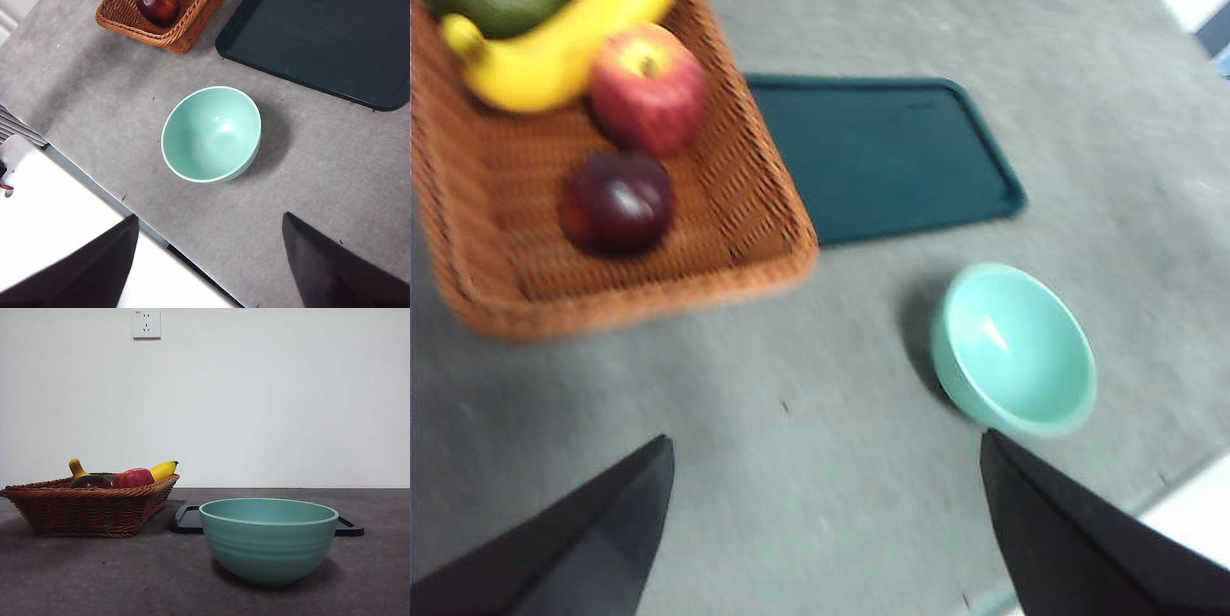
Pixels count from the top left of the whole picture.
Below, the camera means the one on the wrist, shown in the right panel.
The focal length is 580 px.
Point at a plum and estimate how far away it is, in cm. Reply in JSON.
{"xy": [616, 200], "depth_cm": 30.6}
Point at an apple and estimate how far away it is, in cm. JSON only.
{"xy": [650, 87], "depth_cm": 34.4}
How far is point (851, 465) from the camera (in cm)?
36.7
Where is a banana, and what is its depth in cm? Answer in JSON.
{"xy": [545, 58], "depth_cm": 34.6}
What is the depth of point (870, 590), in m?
0.337
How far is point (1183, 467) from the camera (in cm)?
48.5
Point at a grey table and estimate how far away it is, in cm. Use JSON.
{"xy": [795, 487], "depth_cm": 34.6}
